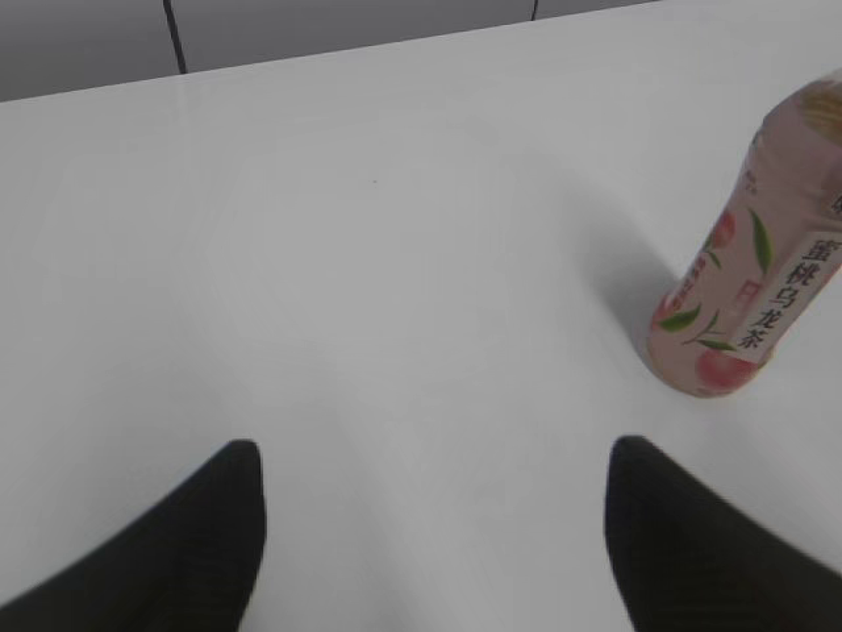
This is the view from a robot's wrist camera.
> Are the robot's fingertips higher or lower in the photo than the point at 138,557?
higher
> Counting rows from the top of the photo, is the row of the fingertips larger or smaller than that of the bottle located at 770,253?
larger
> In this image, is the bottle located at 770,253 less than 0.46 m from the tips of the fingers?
yep
